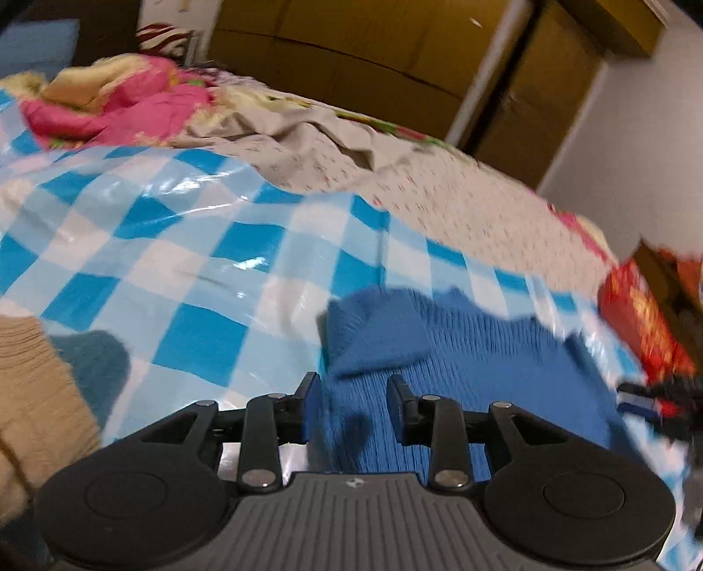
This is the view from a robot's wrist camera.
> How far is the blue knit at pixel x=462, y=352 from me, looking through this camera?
27.9 centimetres
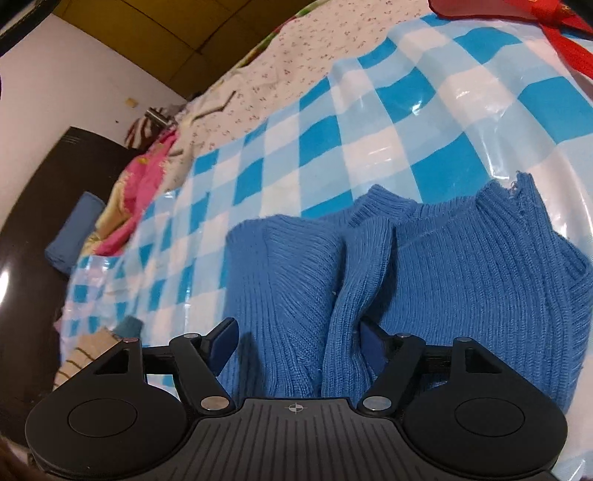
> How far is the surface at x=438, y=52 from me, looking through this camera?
19.2 centimetres
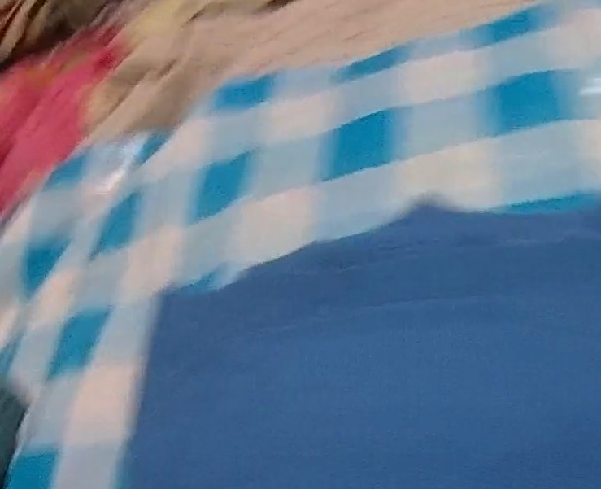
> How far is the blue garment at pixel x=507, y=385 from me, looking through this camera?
22.3 centimetres
